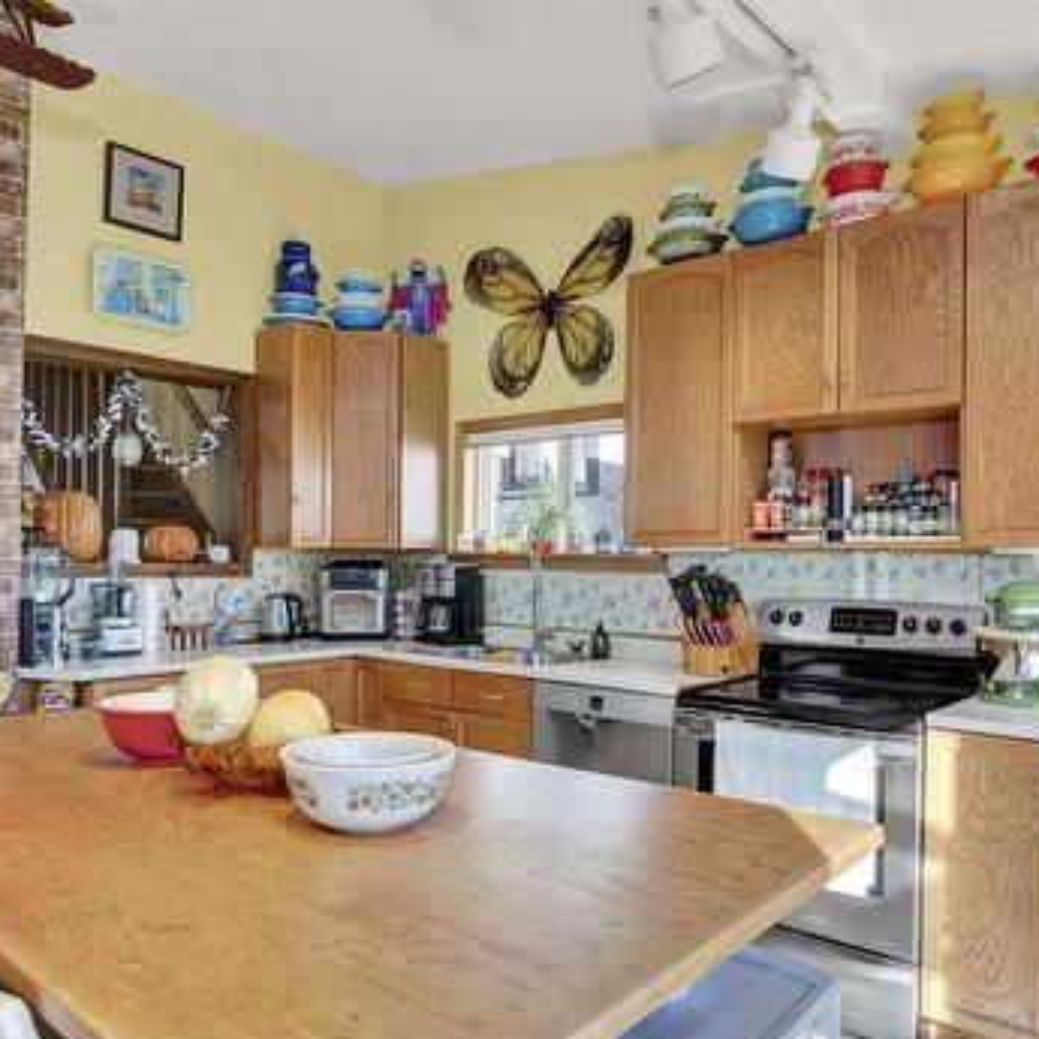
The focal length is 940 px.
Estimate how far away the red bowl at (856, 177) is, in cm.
297.7
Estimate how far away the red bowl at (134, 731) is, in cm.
157.1
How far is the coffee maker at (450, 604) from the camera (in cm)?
426.2
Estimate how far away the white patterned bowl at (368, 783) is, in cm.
119.5
